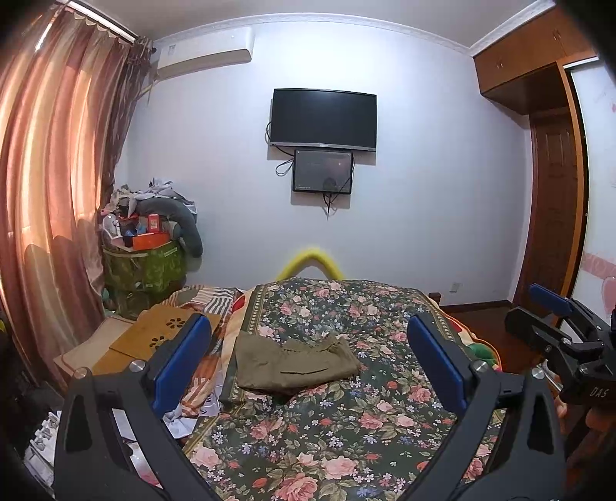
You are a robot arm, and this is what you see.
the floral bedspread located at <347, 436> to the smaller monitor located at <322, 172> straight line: 1.47 m
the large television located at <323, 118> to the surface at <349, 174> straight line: 0.43 m
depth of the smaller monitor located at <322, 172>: 1.52 m
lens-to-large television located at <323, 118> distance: 1.44 m
